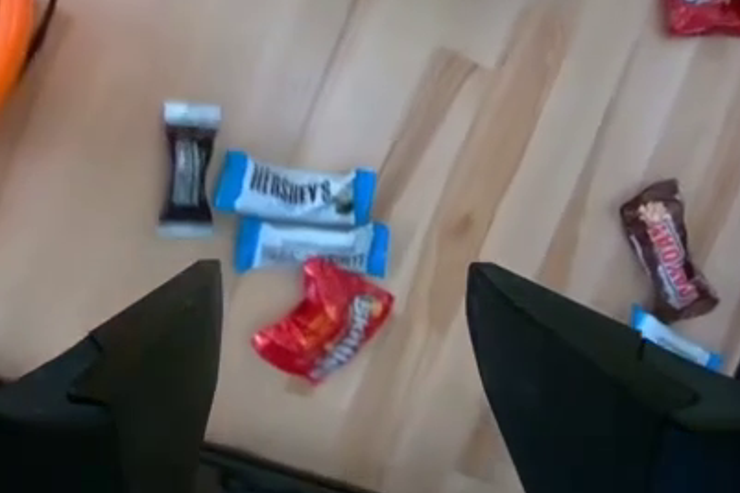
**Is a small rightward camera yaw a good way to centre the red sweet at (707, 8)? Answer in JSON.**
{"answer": "yes"}

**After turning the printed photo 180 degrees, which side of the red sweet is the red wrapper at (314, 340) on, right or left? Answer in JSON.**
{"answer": "right"}

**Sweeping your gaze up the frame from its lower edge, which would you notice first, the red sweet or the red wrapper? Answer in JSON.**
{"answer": "the red wrapper"}

